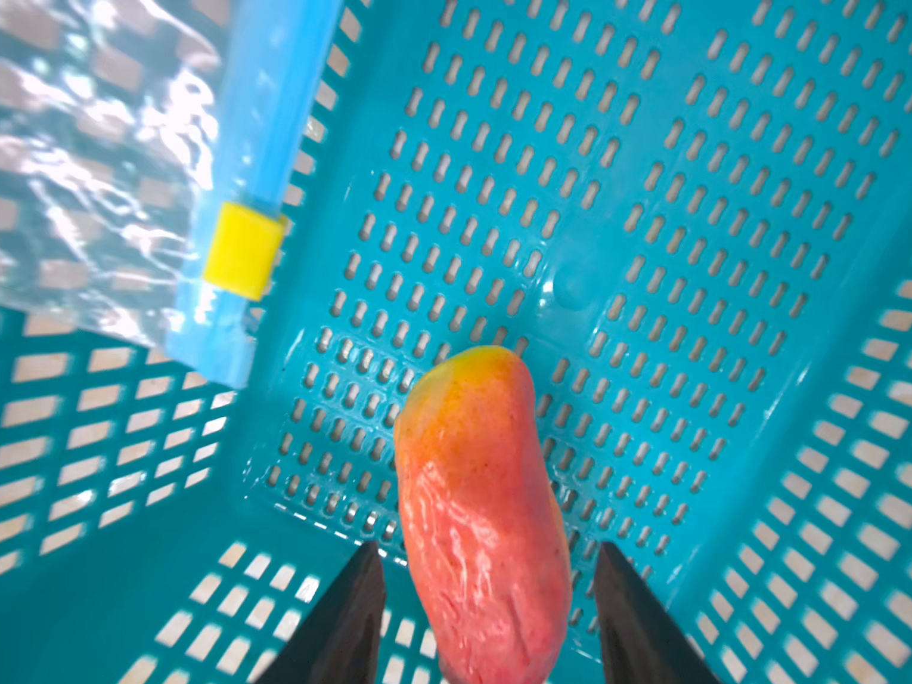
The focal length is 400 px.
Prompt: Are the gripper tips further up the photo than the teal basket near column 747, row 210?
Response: No

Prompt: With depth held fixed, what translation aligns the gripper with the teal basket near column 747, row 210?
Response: 9.1 cm right; 6.3 cm up

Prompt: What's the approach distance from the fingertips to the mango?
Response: Around 2.1 cm

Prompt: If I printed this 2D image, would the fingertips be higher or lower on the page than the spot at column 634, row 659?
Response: Higher

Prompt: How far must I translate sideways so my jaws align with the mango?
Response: 0.5 cm left

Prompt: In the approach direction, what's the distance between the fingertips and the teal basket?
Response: Around 8.9 cm

